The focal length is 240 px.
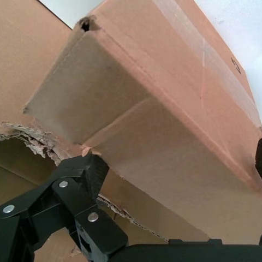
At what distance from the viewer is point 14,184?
49.3 cm

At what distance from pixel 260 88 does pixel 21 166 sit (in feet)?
1.569

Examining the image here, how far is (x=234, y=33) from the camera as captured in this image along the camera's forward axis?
306 millimetres

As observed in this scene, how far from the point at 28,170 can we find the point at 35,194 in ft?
1.459

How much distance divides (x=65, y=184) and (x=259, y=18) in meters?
0.313

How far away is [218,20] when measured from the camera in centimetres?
29.8

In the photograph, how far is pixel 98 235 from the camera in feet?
0.270

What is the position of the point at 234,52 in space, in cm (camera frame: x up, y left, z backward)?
(11.4, -15.0, -32.7)

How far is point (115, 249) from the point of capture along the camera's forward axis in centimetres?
7.6

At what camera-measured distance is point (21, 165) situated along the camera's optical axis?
518 mm

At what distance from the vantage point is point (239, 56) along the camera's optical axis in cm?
32.8

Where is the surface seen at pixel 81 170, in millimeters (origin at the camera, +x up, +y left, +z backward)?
(-20, 24, -123)

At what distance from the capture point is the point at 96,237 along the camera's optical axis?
8.1 centimetres

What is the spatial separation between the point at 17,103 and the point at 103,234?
17.8cm

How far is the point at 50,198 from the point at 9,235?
0.088ft

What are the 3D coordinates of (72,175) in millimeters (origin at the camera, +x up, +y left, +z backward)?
(-22, 27, -120)

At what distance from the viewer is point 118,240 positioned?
0.258 feet
